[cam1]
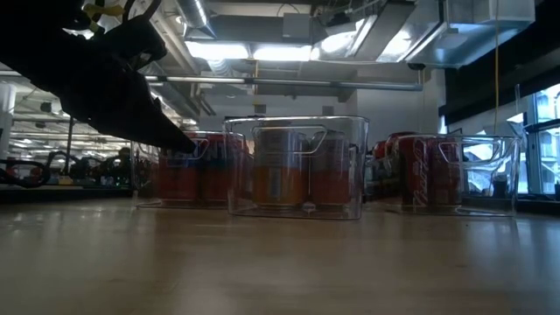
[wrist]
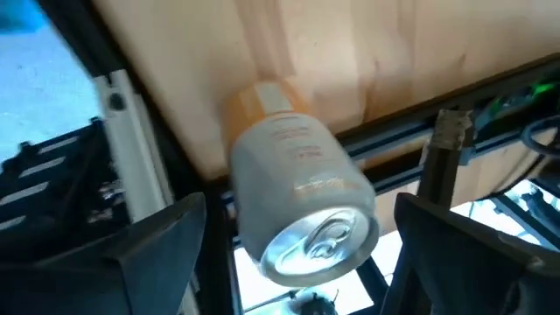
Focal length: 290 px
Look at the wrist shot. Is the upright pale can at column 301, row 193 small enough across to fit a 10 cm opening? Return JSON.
{"value": true}
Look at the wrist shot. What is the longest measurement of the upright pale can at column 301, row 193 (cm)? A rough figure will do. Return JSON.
{"value_cm": 13}
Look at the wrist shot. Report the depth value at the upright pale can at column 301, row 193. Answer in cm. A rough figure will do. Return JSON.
{"value_cm": 13}
